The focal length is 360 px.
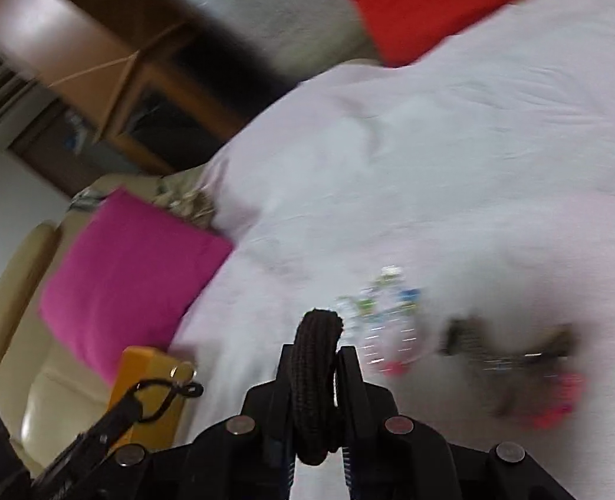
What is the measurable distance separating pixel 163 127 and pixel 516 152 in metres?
1.053

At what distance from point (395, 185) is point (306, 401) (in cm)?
30.5

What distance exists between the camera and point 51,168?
385.5 cm

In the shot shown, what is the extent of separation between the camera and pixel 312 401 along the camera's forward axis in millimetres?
90

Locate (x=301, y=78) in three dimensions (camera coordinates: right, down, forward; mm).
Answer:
(-20, -534, 1037)

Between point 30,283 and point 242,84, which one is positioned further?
point 242,84

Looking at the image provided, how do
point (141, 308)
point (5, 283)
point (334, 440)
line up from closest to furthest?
1. point (334, 440)
2. point (141, 308)
3. point (5, 283)

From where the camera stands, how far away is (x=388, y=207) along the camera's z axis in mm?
347

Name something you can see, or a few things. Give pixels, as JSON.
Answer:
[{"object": "cord", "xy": [317, 375]}]

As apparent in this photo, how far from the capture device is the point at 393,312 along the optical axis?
10.44 inches

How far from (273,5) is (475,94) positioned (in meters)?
0.776

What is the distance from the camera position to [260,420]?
0.080m

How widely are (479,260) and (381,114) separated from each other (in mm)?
333

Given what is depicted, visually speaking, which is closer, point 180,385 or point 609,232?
point 609,232

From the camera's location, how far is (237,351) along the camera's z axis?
41.1 centimetres

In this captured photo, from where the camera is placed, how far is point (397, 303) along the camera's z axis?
26.7 cm

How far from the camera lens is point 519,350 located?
171 millimetres

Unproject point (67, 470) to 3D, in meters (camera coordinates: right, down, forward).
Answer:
(-0.144, 0.130, 0.150)
